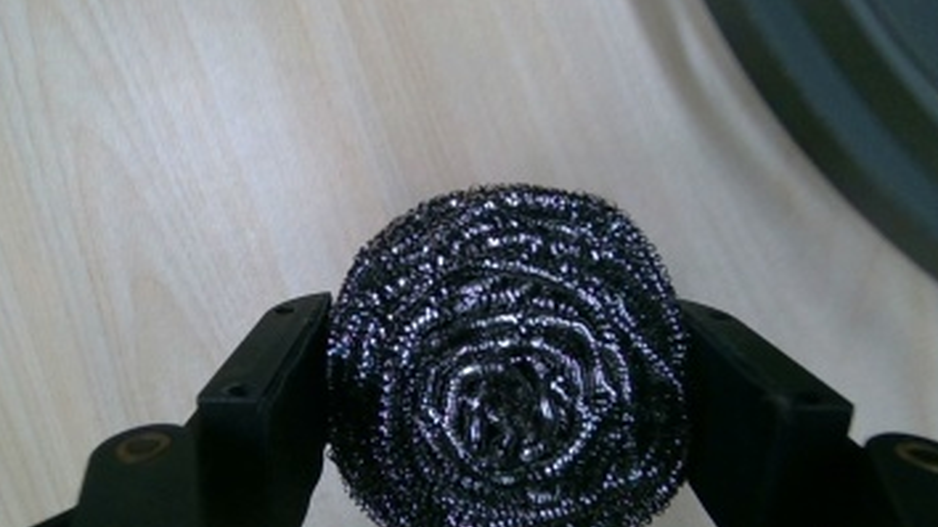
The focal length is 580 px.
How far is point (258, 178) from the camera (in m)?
0.154
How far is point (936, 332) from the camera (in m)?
0.143
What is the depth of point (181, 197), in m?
0.155
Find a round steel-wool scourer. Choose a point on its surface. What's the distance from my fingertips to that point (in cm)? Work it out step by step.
Where the fingertips would meet: at (481, 335), depth ≈ 11.2 cm
Round steel-wool scourer: at (510, 340), depth ≈ 6.6 cm
Ahead = object depth - fingertip depth = 6.6 - 11.2 = -4.6 cm
Right of the fingertips ≈ 0.0 cm
Down from the fingertips ≈ -0.3 cm
Distance = √(ahead² + right² + down²) = √((-4.6)² + 0.0² + (-0.3)²) = 4.6 cm
